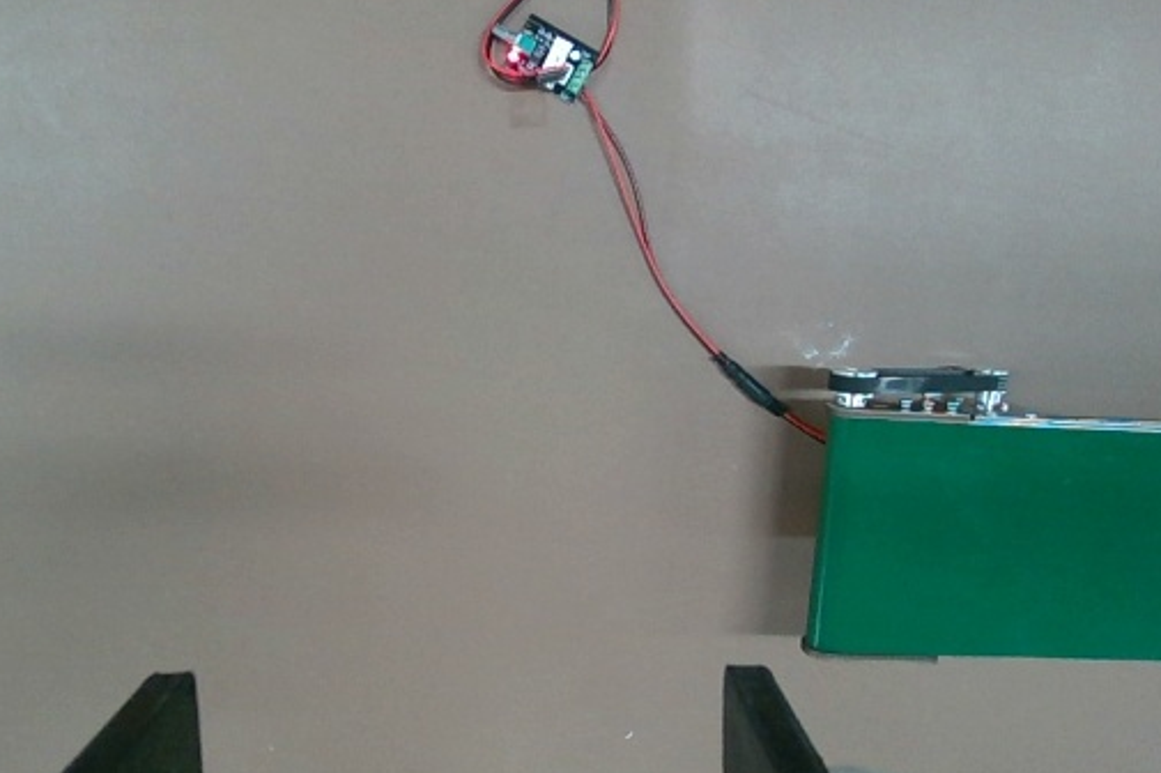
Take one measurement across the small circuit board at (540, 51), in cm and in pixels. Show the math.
True size ≈ 5.4 cm
Endpoints: (510, 32), (586, 80)
Size in the image = √((586 - 510)² + (80 - 32)²) = 90 px
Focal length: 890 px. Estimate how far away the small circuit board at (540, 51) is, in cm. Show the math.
Depth = focal length × true size / size in the image = 890 × 5.4 / 90 = 53.4 cm
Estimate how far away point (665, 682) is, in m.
0.622
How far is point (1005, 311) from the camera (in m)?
0.587
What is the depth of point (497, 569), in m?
0.605
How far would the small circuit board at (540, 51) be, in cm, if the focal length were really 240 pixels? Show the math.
Depth = focal length × true size / size in the image = 240 × 5.4 / 90 = 14.4 cm
